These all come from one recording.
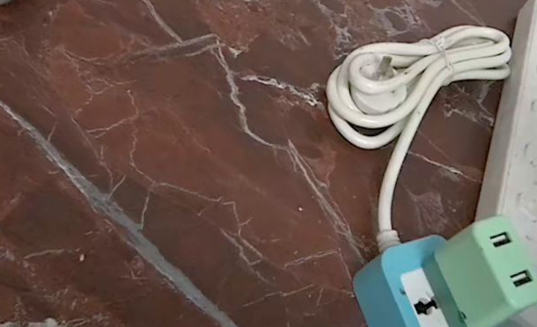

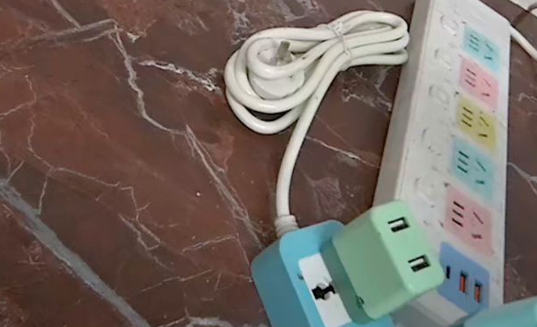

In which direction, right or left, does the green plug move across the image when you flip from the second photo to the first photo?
Right
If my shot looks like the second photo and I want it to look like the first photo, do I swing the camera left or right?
Left
